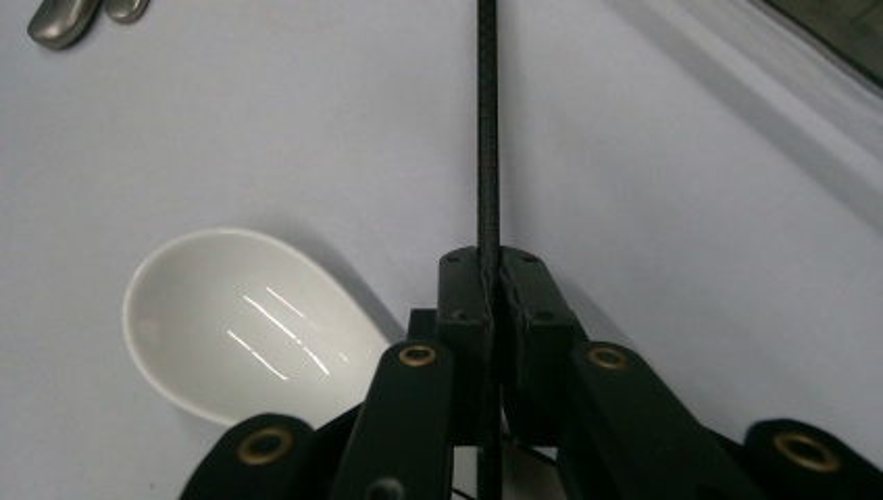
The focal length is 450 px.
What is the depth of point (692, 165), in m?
0.118
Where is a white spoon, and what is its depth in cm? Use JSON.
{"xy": [253, 338], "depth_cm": 10.9}
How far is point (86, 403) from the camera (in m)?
0.117
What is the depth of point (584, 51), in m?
0.132
